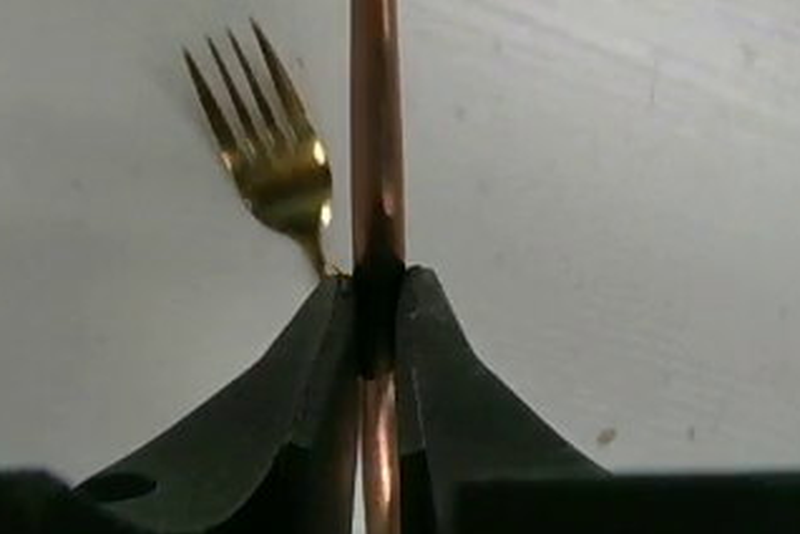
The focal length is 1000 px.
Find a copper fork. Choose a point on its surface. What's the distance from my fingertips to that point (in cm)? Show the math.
Where the fingertips would meet: at (382, 295), depth ≈ 14.9 cm
Copper fork: at (275, 157), depth ≈ 25.4 cm
Ahead = object depth - fingertip depth = 25.4 - 14.9 = 10.5 cm
Right of the fingertips ≈ -3.1 cm
Down from the fingertips ≈ -2.1 cm
Total distance = √(ahead² + right² + down²) = √(10.5² + (-3.1)² + (-2.1)²) = 11.1 cm
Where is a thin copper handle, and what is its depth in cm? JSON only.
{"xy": [381, 222], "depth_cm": 14.5}
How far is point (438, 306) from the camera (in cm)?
12.8
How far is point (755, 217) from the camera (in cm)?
27.7
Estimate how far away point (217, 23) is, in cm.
25.5
